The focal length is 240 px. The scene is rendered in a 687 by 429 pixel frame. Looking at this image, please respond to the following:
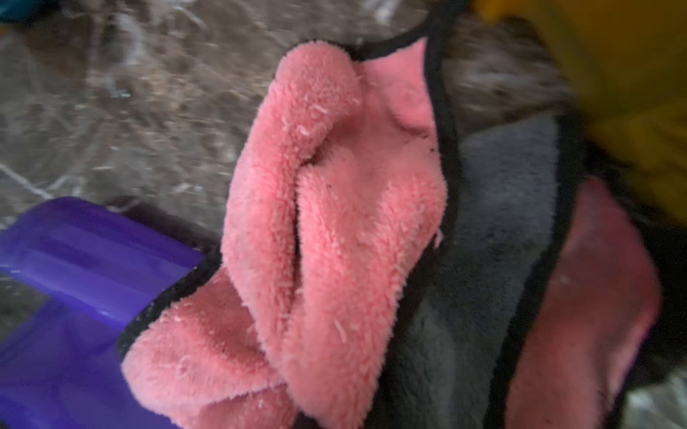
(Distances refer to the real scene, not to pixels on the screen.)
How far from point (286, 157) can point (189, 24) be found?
4.98 inches

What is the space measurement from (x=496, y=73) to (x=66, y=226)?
0.229 metres

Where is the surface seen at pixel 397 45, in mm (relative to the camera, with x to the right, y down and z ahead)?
(25, -70, 108)

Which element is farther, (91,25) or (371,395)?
(91,25)

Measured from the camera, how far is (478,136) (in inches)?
4.36

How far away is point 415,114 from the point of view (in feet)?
0.318

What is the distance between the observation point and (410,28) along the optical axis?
0.116 metres

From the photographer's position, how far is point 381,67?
0.103 m

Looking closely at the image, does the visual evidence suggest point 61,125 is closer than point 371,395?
No

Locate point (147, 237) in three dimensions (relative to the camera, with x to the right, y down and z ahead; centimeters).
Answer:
(-11.1, 1.3, 13.6)

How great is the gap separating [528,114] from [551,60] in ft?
0.074

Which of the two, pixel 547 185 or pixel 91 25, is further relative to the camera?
pixel 91 25

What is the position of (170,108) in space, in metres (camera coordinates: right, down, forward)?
(-0.105, -0.060, 0.146)

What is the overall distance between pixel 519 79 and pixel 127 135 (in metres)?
0.224

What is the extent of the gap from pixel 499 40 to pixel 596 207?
79mm

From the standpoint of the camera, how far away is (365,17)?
0.120 meters

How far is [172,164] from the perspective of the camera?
0.149 meters

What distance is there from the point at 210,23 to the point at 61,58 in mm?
115

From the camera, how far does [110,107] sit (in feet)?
0.510

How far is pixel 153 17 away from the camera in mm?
144

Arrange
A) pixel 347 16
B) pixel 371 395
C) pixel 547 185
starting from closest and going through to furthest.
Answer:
pixel 371 395 → pixel 547 185 → pixel 347 16

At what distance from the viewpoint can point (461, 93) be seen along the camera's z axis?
0.114 m

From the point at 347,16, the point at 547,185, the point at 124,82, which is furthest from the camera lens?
the point at 124,82
